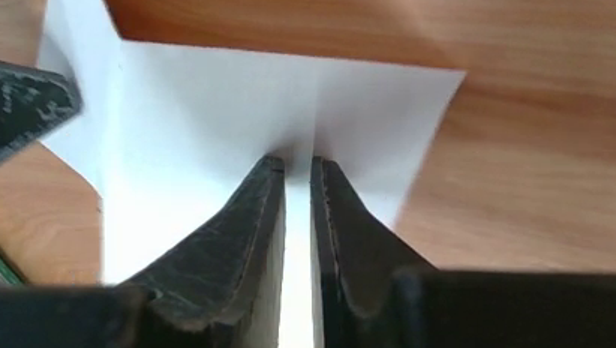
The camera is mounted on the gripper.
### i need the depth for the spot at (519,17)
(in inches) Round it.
about 5 inches

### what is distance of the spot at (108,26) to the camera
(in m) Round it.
about 0.17 metres

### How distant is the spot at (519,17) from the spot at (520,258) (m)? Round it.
about 0.05 metres

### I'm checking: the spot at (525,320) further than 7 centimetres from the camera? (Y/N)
N

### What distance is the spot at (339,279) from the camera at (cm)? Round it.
about 8 centimetres

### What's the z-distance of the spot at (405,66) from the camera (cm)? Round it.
about 13 centimetres

